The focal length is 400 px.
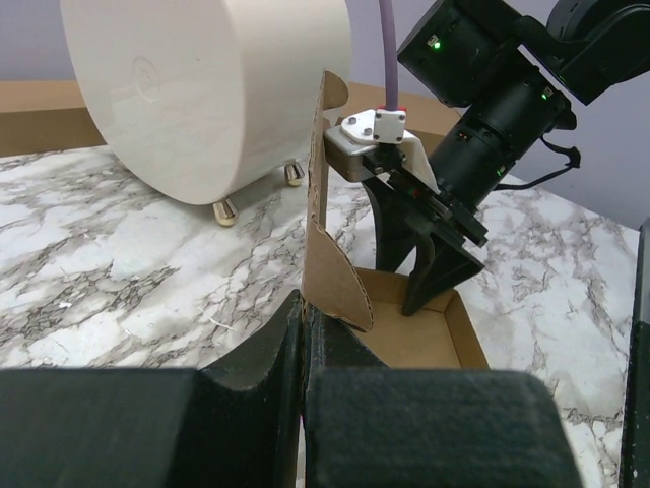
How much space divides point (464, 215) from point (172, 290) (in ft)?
0.809

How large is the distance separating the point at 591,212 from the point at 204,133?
60.7cm

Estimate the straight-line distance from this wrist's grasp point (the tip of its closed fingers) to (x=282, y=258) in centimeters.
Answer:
25.5

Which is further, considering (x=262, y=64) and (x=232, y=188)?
(x=232, y=188)

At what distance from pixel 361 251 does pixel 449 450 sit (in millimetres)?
407

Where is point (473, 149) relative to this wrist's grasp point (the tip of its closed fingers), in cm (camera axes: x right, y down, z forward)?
(11.3, -9.1, 14.0)

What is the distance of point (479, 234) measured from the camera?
313 mm

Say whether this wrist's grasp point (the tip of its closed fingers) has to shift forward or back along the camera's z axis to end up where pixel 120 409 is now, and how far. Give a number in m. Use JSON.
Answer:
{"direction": "back", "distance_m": 0.118}

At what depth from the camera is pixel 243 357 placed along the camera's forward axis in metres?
0.084

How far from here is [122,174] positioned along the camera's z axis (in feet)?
1.505

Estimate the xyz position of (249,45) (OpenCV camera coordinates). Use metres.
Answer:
(-0.058, -0.149, 0.288)

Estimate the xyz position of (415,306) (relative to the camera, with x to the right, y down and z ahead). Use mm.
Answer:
(77, 50, 352)

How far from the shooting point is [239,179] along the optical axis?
0.366m

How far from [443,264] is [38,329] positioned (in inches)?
12.23

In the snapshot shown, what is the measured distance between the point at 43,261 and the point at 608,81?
0.445m

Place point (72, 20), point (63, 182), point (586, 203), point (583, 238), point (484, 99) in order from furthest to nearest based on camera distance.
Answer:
point (586, 203)
point (583, 238)
point (63, 182)
point (72, 20)
point (484, 99)

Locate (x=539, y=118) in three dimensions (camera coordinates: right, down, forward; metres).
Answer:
(0.148, -0.092, 0.278)

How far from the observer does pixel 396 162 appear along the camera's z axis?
260 mm

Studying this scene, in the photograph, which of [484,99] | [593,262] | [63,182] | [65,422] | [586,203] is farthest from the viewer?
[586,203]

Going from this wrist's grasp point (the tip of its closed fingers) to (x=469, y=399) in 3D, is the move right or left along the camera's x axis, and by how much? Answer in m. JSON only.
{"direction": "right", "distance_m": 0.019}

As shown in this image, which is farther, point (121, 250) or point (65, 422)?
point (121, 250)

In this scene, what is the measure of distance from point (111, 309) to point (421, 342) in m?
0.258

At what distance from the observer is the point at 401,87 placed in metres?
0.784

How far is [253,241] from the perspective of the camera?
1.352ft

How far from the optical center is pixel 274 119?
0.346 m

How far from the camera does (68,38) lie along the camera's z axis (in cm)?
37.8
